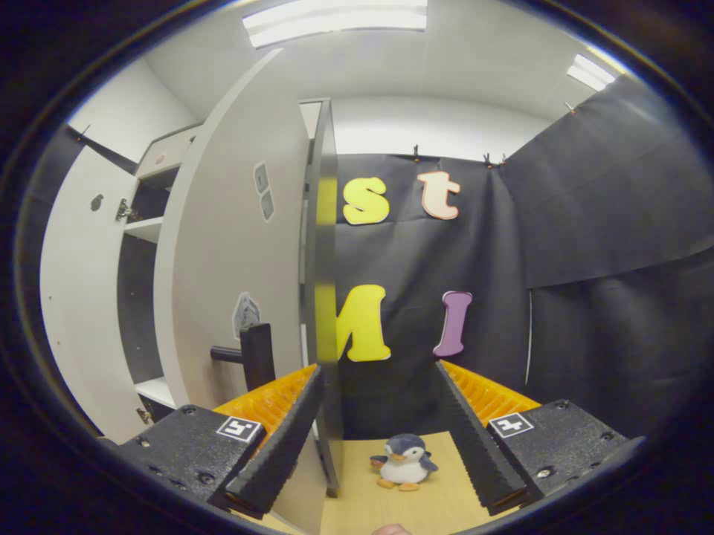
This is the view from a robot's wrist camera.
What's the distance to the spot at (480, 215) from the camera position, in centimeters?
Approx. 89.7 centimeters
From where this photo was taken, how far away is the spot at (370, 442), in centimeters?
Approx. 72.3 centimeters
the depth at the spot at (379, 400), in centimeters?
Approx. 79.3 centimeters
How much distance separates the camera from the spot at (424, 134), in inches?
Approx. 42.9 inches
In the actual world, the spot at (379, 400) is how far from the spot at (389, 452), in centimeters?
Approx. 38.1 centimeters
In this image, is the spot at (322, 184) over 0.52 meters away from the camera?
No
